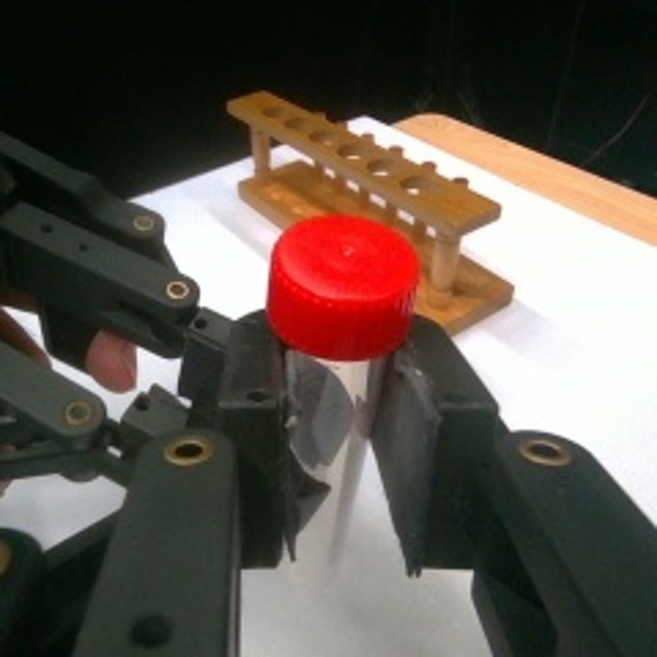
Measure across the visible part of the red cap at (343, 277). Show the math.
Physical size ≈ 1.8 cm
Endpoints: (333, 360), (351, 218)
Size in pixels = √((351 − 333)² + (360 − 218)²) = 143 px
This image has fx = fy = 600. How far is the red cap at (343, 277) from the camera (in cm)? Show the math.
Depth = focal length × physical size ÷ size in pixels = 600 × 1.8 ÷ 143 = 7.6 cm
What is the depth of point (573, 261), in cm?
41.4
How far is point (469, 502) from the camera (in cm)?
7.5
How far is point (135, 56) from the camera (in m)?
1.027
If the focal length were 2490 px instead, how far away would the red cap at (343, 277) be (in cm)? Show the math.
Depth = focal length × physical size ÷ size in pixels = 2490 × 1.8 ÷ 143 = 31.3 cm
